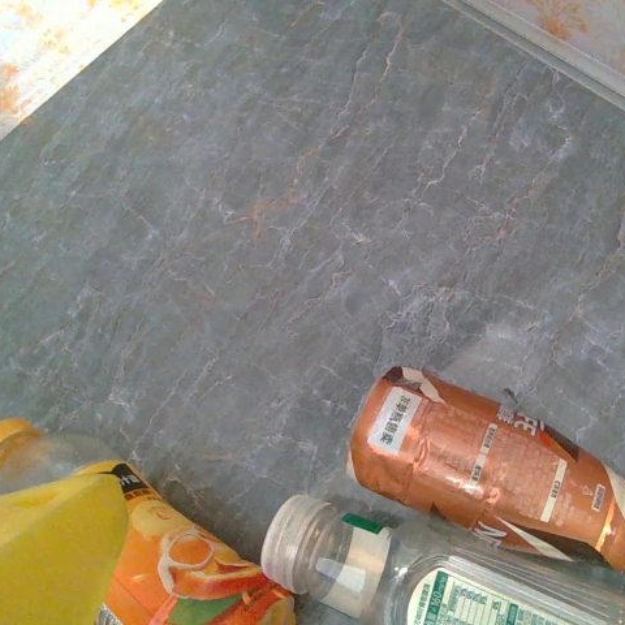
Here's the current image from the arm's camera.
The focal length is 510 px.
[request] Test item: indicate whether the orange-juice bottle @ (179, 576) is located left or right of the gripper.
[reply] left
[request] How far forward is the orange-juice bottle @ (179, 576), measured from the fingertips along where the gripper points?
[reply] about 7.9 cm
